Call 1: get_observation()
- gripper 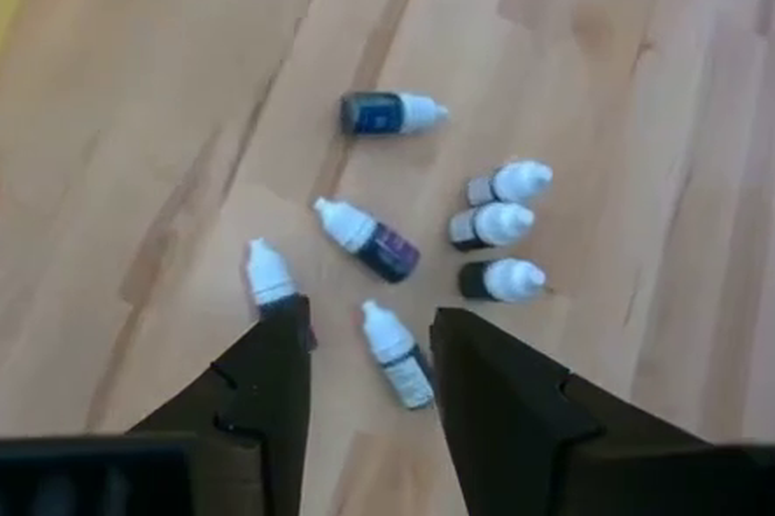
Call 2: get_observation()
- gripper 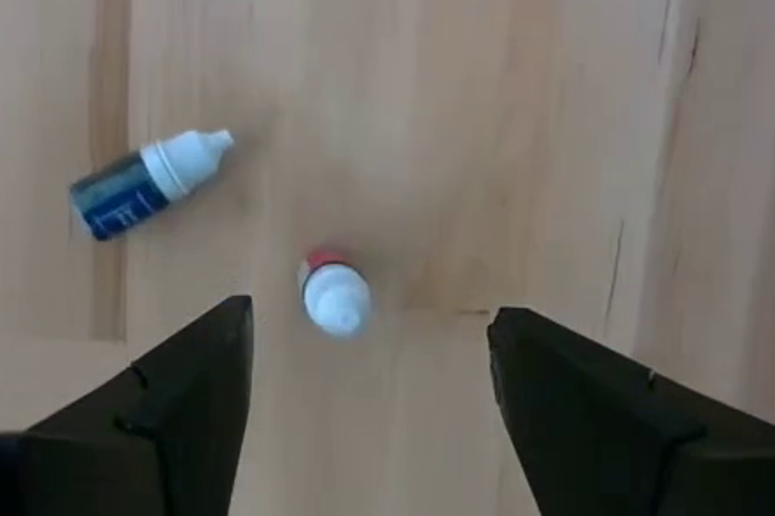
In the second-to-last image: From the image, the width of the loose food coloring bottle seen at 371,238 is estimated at 1.9 cm.
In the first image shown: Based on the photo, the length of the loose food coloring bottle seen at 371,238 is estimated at 4.9 cm.
